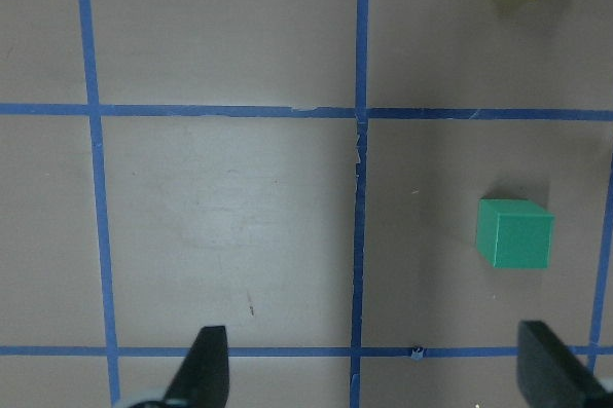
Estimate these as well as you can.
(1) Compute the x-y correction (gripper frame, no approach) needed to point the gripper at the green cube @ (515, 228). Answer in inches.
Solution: right: 5.6, then down: 1.0
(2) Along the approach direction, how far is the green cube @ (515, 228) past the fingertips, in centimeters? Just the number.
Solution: 24.3
